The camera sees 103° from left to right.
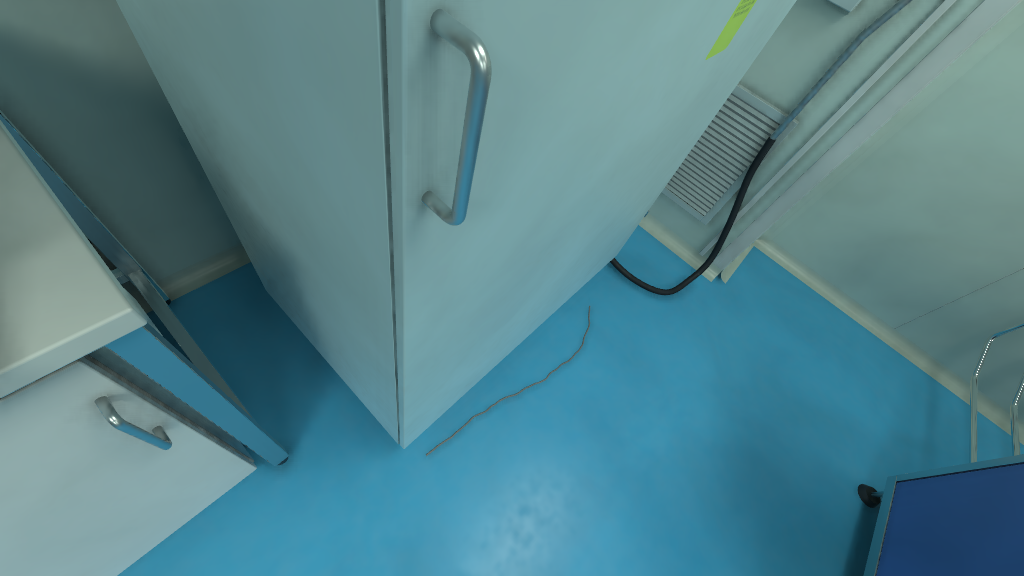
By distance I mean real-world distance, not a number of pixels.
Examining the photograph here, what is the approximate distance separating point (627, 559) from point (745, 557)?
384mm

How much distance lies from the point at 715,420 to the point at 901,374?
102.4cm

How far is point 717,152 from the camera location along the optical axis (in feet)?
5.073

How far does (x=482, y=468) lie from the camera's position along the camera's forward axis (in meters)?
1.206

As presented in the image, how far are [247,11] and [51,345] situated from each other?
360 millimetres

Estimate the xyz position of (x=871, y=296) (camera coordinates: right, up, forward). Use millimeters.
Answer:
(1622, -38, 1845)

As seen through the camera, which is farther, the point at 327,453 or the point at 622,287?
the point at 622,287

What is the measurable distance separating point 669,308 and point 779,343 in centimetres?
49.7

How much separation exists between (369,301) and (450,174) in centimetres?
26.3

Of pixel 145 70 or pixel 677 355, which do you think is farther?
pixel 677 355

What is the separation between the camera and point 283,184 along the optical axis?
0.524 m

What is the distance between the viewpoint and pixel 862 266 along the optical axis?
180.5 cm

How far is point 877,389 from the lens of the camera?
1703 mm

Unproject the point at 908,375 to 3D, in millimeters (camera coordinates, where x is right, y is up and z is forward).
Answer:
(1730, -382, 1785)

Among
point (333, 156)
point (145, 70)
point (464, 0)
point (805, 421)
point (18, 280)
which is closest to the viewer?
point (464, 0)

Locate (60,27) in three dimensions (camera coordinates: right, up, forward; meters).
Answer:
(-0.828, 0.478, 0.750)

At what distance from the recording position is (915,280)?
67.00 inches

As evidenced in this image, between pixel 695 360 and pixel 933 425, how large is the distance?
1.046 metres

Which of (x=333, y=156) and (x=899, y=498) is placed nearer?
(x=333, y=156)

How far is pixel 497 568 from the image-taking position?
3.546 ft

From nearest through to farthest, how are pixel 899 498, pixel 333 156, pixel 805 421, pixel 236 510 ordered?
1. pixel 333 156
2. pixel 236 510
3. pixel 899 498
4. pixel 805 421

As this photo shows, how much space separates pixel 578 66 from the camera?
1.272 ft

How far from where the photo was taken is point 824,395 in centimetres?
162.6
